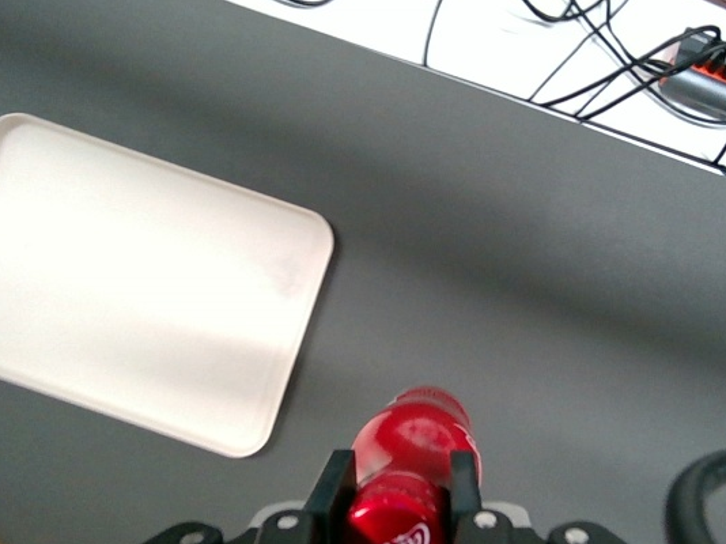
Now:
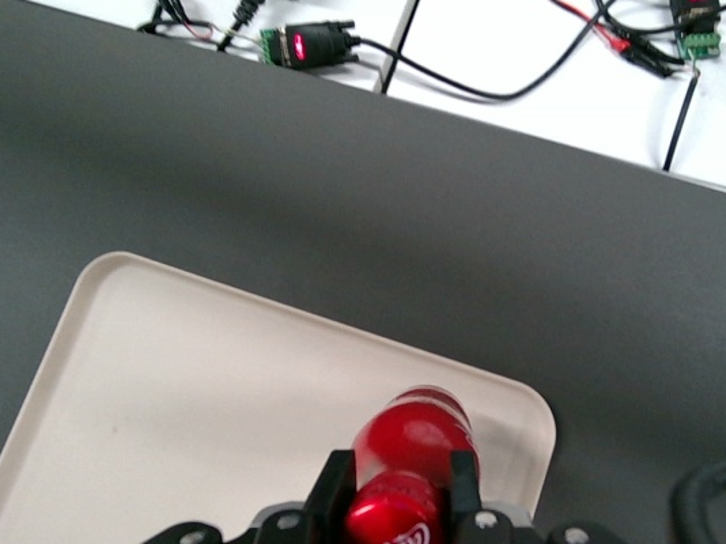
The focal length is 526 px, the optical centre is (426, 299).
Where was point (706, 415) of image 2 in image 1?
[433, 234]
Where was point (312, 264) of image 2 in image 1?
[168, 127]
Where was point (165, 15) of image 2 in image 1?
out of view
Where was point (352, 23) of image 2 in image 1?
out of view
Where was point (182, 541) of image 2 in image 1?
on the gripper
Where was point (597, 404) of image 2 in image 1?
[363, 227]
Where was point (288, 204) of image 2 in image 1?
[149, 81]
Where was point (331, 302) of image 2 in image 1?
[183, 155]
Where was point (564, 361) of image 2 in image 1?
[343, 198]
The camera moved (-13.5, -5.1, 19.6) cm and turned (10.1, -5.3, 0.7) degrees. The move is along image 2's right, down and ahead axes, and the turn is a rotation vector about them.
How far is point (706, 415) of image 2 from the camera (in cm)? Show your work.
Same point in image 1: (433, 234)
Lens distortion: small
Without the rotation = (433, 234) rotated by (-10.1, 5.3, -0.7) degrees = (482, 327)
Disparity in x = 482 - 706 = -224 px
Pixels from centre = 482 - 426 = 56 px
Depth = (focal length * move right - pixels from centre * move ahead) / disparity = (526 * (-13.5) - 56 * 19.6) / (-224) = (-7101 - 1097.6) / (-224) = -8198.6 / (-224) = 36.6 cm
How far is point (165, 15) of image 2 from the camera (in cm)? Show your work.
Same point in image 1: out of view, so can't triangulate
Estimated depth: about 45.8 cm
